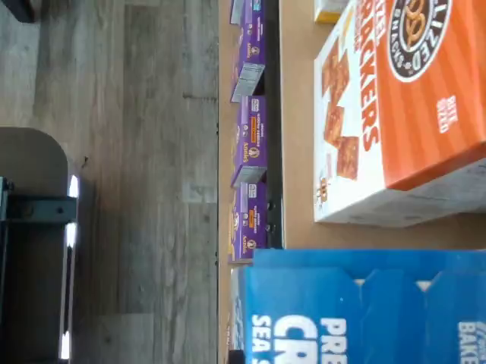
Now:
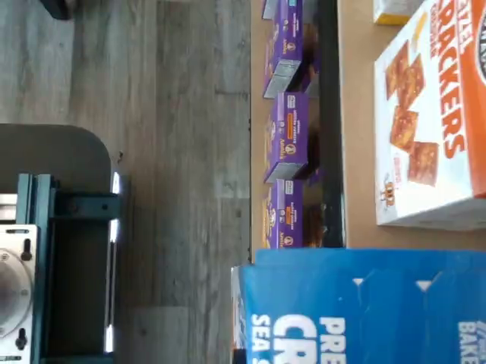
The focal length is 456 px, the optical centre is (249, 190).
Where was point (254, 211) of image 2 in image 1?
[221, 215]
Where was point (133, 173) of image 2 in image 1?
[98, 177]
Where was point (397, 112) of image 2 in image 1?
[329, 108]
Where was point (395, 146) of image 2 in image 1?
[327, 142]
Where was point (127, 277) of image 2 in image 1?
[92, 283]
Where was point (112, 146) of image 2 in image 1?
[76, 150]
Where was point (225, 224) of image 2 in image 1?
[192, 229]
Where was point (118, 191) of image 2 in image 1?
[76, 195]
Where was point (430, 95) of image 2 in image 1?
[353, 89]
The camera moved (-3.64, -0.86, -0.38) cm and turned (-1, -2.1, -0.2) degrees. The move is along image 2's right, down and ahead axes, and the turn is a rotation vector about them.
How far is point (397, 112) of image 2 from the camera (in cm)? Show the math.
In image 1: (329, 108)
Lens distortion: small
Corrected for the turn = (329, 108) rotated by (1, 2.1, 0.2) degrees = (347, 99)
Disparity in x = 347 - 397 = -50 px
Pixels from centre = 347 - 249 = 98 px
Depth = (focal length × move right - pixels from centre × move ahead) / disparity = (456 × (-3.64) - 98 × (-0.38)) / (-50) = (-1659.84 - (-37.24)) / (-50) = -1622.6 / (-50) = 32.5 cm
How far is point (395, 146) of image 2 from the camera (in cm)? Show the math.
In image 1: (327, 142)
Lens distortion: small
Corrected for the turn = (327, 142) rotated by (1, 2.1, 0.2) degrees = (345, 134)
Disparity in x = 345 - 395 = -50 px
Pixels from centre = 345 - 249 = 96 px
Depth = (focal length × move right - pixels from centre × move ahead) / disparity = (456 × (-3.64) - 96 × (-0.38)) / (-50) = (-1659.84 - (-36.48)) / (-50) = -1623.36 / (-50) = 32.5 cm
